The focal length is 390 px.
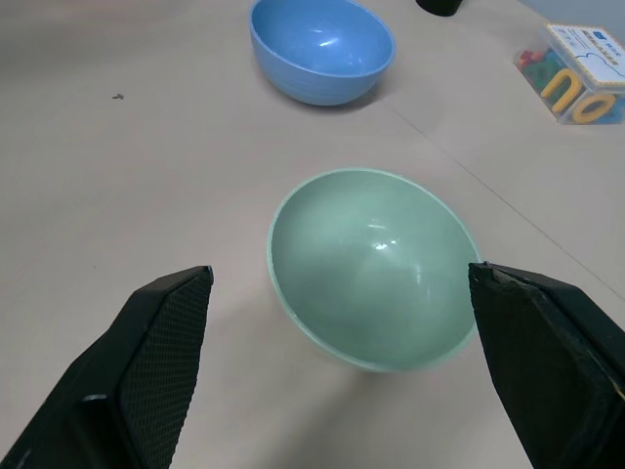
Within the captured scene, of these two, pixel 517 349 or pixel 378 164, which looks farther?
pixel 378 164

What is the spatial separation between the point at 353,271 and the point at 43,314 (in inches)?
7.38

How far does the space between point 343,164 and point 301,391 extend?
18.7 centimetres

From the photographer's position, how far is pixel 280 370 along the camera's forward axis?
223 millimetres

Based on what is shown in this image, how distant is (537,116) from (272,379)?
42.1cm

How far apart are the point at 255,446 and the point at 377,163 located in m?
0.237

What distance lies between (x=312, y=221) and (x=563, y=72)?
375 millimetres

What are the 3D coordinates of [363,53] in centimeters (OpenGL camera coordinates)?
(5.6, 17.9, -37.9)

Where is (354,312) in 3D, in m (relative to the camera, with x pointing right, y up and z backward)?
(0.029, -0.049, -0.244)

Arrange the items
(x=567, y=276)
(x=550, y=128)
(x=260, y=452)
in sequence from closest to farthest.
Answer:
(x=260, y=452)
(x=567, y=276)
(x=550, y=128)

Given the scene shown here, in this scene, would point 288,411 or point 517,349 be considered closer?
point 517,349

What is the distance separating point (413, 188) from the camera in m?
0.259

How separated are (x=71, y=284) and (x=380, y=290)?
19.2 cm

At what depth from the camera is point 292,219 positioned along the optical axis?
0.243 meters

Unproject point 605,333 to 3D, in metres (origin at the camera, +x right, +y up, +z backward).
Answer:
(0.049, -0.016, -0.063)

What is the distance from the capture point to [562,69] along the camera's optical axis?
430 mm

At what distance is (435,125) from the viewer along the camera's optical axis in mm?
385

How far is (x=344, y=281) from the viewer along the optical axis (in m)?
0.255

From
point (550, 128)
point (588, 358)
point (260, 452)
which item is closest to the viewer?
point (588, 358)

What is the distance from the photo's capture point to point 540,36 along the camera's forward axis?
0.449 metres

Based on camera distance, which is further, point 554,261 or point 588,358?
point 554,261

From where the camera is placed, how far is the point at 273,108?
1.140 ft

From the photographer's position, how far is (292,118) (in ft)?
1.135
